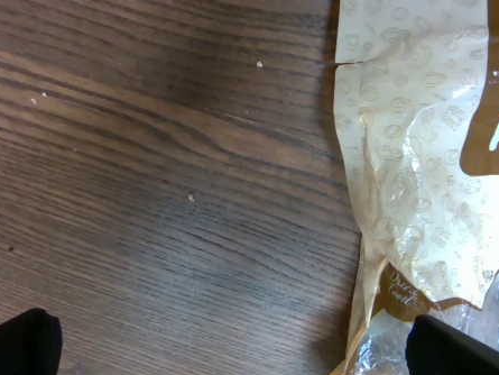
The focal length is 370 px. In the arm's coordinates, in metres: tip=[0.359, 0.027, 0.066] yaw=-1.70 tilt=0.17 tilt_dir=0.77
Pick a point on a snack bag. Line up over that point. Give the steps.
Snack bag: pixel (461, 102)
Spot straight below the gripper: (250, 222)
Gap right in the image ≈ 0.065 m
Gap up in the image ≈ 0.056 m
Image right, in the arm's axes = (cos(yaw), sin(yaw)) = (cos(-1.70), sin(-1.70)) = (-0.129, -0.992)
Image up, in the arm's axes = (-sin(yaw), cos(yaw)) = (0.992, -0.129)
Move = gap right * image right + gap up * image up = 0.065 * (-0.129, -0.992) + 0.056 * (0.992, -0.129) = (0.047, -0.072) m
New position = tip + move = (0.359, 0.027) + (0.047, -0.072) = (0.406, -0.045) m
Distance to move = sqrt(0.047^2 + (-0.072)^2) = 0.086 m
Lined up already (within 0.02 m)? 0.086 >= 0.02, so no
